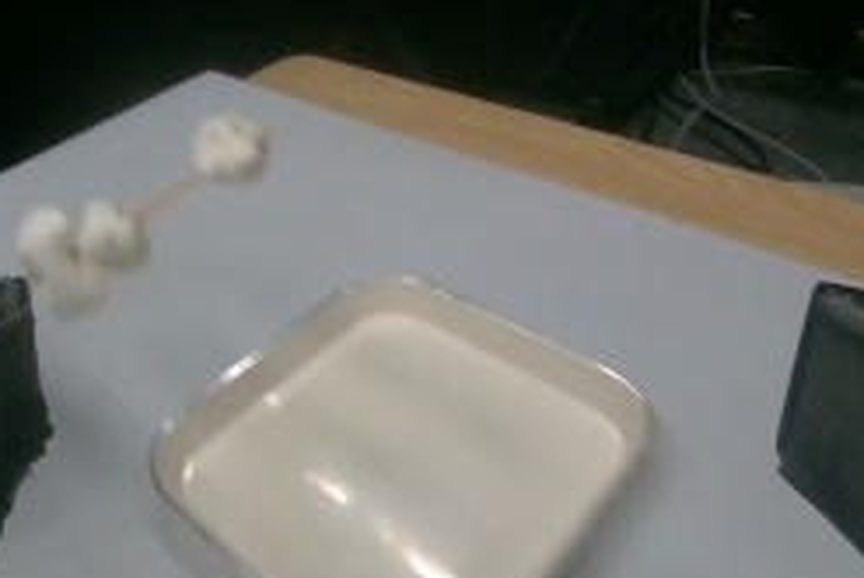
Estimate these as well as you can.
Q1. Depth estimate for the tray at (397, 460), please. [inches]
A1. The camera is 11.6 inches from the tray at (397, 460).

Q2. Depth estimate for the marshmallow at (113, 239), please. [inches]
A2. The camera is 8.4 inches from the marshmallow at (113, 239).

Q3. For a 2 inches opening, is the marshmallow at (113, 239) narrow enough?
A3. Yes

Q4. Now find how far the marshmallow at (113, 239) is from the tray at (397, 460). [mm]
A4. About 144 millimeters, straight-line.

